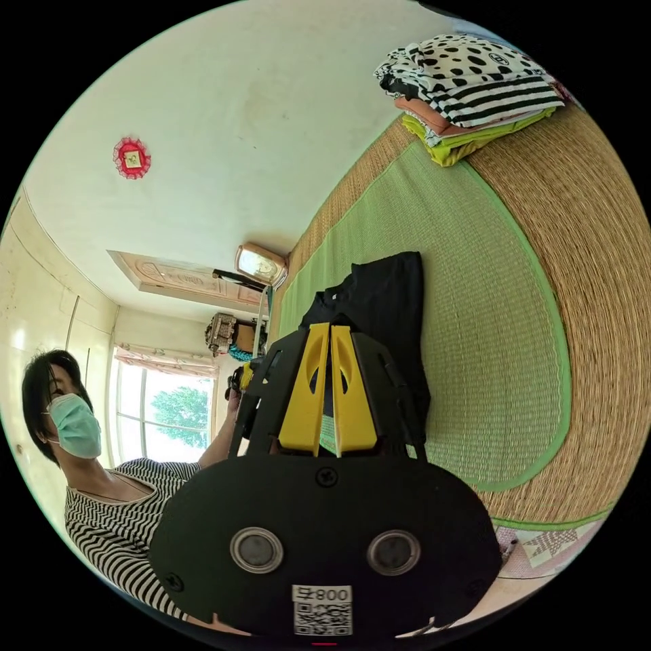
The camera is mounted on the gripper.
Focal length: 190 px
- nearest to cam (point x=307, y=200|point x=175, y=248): point x=307, y=200
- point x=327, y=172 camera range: 63 centimeters
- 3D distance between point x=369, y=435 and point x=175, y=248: 164 centimeters
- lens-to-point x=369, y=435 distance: 6 centimeters
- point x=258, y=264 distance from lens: 121 centimeters
